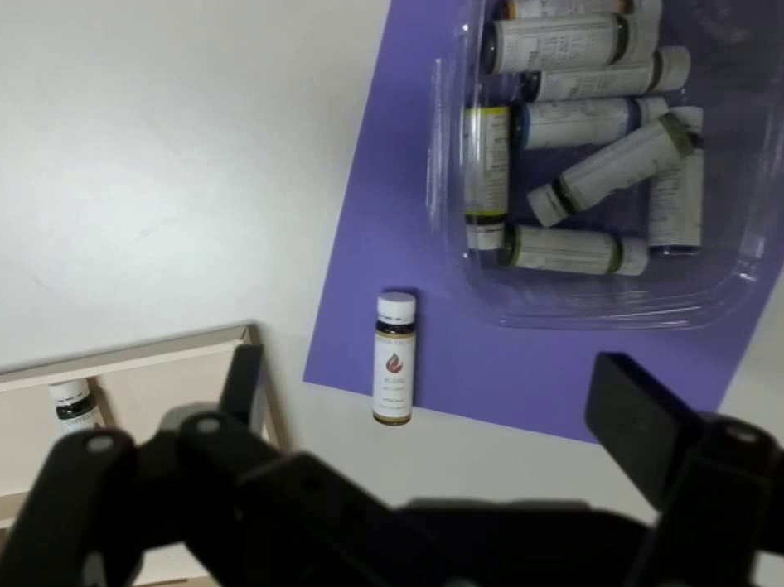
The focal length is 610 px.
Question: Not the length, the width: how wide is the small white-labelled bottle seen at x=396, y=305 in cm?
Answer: 2.4 cm

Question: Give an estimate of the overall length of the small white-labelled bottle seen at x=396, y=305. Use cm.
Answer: 8.0 cm

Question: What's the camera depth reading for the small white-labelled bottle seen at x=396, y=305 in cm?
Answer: 34.7 cm

